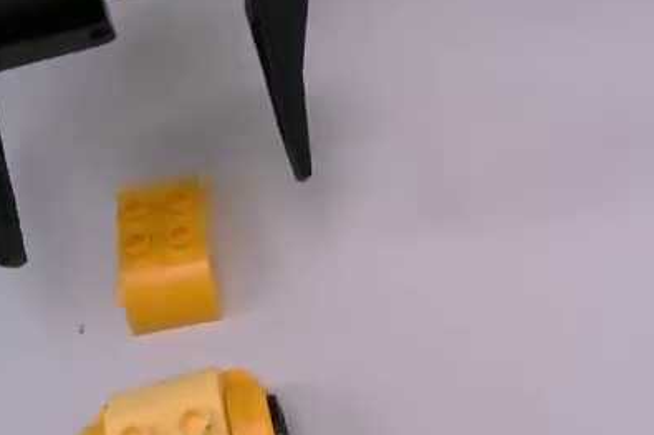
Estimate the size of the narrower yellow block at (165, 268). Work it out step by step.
Actual size ≈ 5.5 cm
Opposite edges: (156, 184), (172, 327)
Apparent size = sqrt((172 - 156)^2 + (327 - 184)^2) = 144 px
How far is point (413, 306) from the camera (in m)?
0.234
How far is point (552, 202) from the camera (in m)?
0.258
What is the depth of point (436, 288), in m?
0.238
